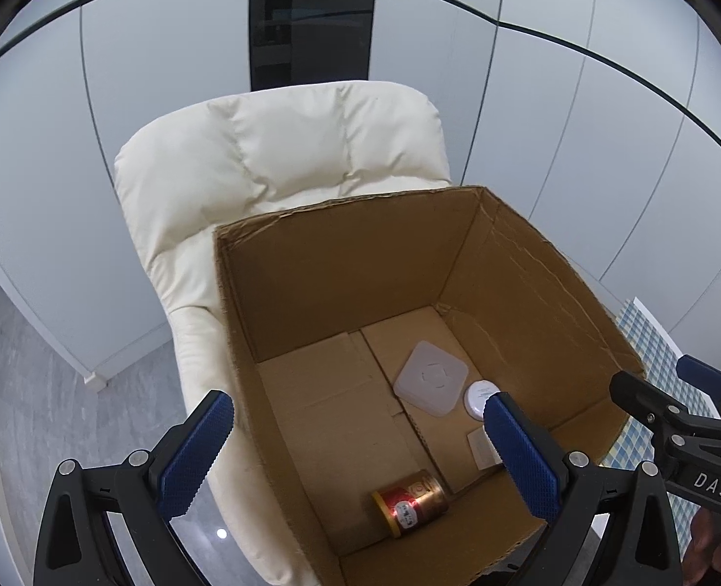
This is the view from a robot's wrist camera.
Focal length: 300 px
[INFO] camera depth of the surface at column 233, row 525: 16 cm
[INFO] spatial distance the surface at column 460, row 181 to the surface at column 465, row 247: 133 cm
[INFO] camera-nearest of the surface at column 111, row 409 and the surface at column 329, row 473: the surface at column 329, row 473
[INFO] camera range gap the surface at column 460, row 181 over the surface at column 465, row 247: 114 cm
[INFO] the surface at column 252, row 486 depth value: 19 cm
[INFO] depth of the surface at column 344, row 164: 44 cm
